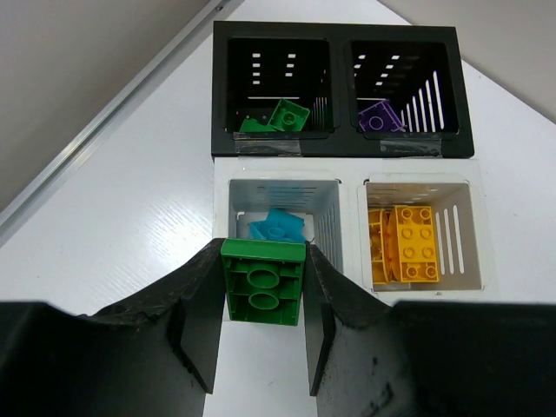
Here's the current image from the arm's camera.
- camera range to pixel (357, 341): 4.5 cm
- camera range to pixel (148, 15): 38.5 cm
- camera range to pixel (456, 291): 22.0 cm
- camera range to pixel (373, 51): 26.8 cm
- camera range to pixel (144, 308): 7.5 cm
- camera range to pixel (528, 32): 34.4 cm
